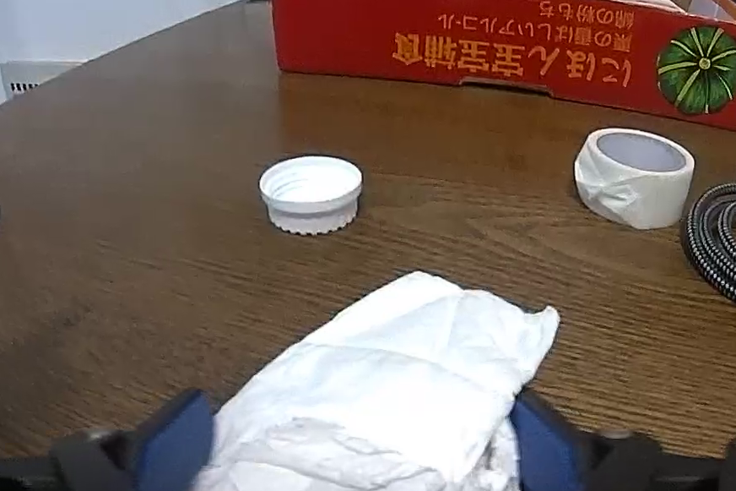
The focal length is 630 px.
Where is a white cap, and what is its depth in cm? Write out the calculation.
Pixel: (311, 196)
Edges: (261, 195), (359, 195)
Span in pixels = 359 − 261 = 98 px
Actual span ≈ 3.8 cm
Distance = focal length × actual span / span in pixels = 630 × 3.8 / 98 = 24.4 cm
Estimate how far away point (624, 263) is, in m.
0.226
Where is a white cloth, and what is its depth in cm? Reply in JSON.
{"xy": [377, 436], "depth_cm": 11.6}
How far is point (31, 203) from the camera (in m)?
0.279
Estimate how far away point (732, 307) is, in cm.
20.1
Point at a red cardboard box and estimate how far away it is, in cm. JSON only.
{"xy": [494, 24], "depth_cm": 36.0}
